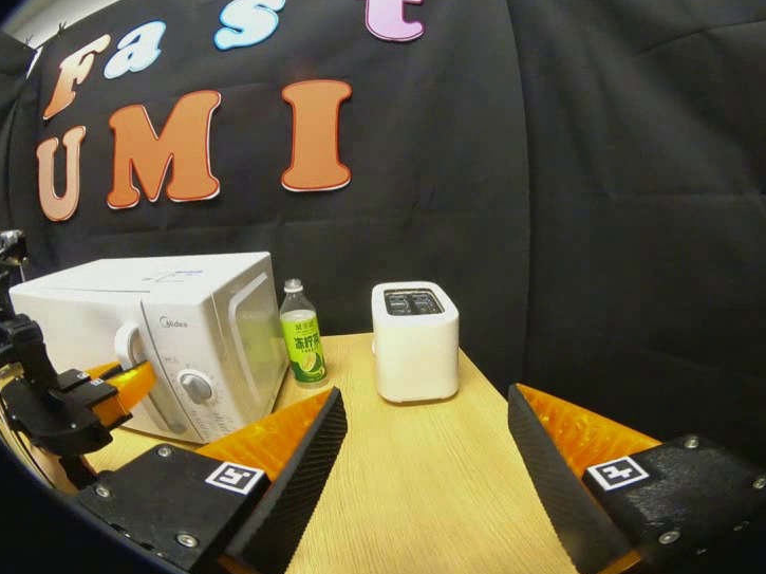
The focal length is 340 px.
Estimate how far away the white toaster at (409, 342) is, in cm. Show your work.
Physical size ≈ 12.2 cm
Opposite edges: (372, 342), (459, 342)
Size in pixels = 459 − 372 = 87 px
Distance from the camera = focal length × physical size / size in pixels = 340 × 12.2 / 87 = 47.7 cm
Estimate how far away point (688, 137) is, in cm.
47.8
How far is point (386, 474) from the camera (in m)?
0.30
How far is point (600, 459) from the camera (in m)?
0.08
